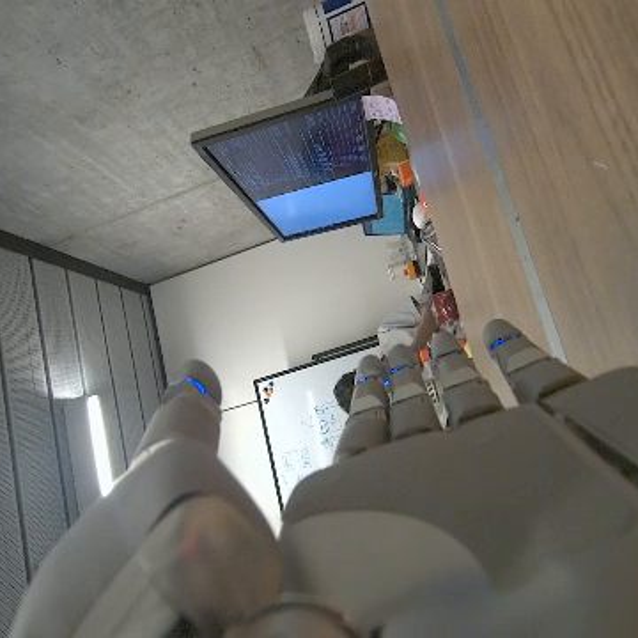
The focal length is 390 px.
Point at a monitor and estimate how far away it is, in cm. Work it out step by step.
Position in the image: (289, 153)
Edge pixels: (233, 188), (372, 149)
Apparent size = √((372 - 233)² + (188 - 149)²) = 144 px
Actual size ≈ 36.0 cm
Distance from the camera = focal length · actual size / apparent size = 390 · 36.0 / 144 = 97.5 cm
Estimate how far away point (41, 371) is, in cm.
169.2
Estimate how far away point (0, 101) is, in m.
1.135
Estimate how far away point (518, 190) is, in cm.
24.7
